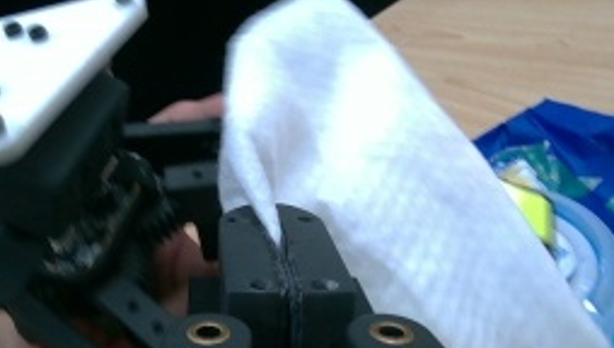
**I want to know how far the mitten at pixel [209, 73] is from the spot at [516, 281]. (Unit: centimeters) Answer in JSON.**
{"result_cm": null}

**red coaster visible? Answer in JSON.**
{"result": false}

**i need the depth for the white wipe at pixel [387, 192]
(Unit: centimeters) Answer in JSON.**
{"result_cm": 14.4}

